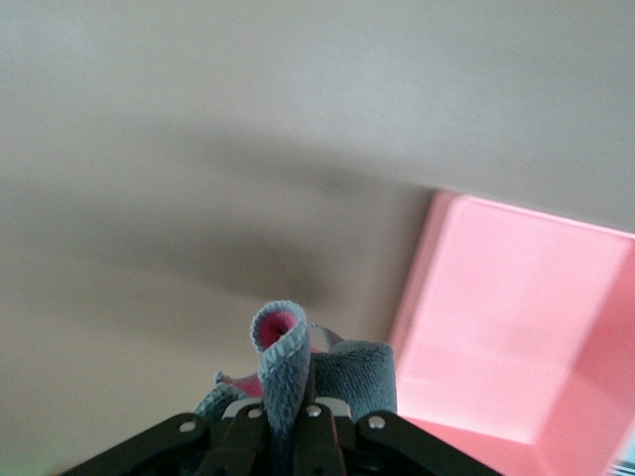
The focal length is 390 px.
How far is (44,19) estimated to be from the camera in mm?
402

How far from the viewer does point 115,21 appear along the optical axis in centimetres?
39.8

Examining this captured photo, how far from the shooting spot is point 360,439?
0.350ft

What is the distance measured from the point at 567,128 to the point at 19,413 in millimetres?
793

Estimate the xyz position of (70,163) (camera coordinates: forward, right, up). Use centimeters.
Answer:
(44.2, -28.9, 8.9)

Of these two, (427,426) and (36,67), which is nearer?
(36,67)

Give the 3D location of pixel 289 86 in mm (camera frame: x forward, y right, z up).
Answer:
(403, -32, 161)

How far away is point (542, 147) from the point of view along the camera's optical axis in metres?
0.40

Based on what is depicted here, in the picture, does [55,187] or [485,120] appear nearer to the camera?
[485,120]

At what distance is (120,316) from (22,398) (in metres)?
0.21

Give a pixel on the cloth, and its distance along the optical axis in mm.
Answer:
[298,372], 121 mm

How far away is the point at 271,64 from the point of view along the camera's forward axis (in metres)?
0.40

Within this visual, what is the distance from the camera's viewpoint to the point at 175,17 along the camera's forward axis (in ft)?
1.29

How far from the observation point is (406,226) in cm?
43.4

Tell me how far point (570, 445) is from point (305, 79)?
51.6 cm

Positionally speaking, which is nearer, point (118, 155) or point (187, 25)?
point (187, 25)

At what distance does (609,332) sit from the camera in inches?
16.66

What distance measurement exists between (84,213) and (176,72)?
20.2 cm
